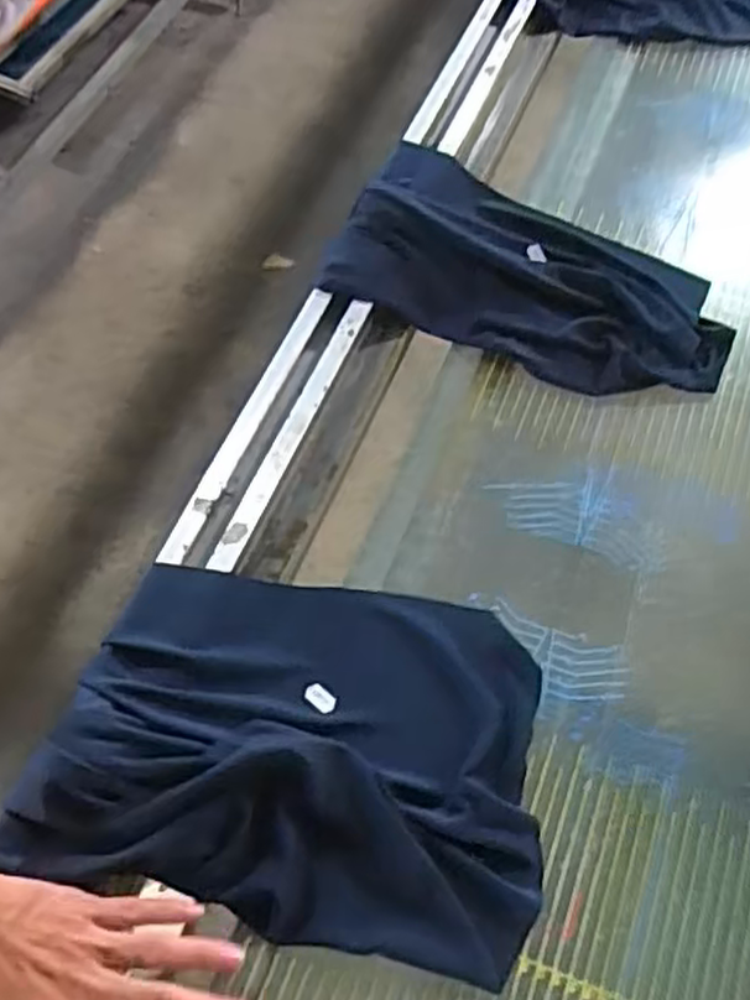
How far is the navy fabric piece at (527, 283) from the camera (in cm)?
78.9
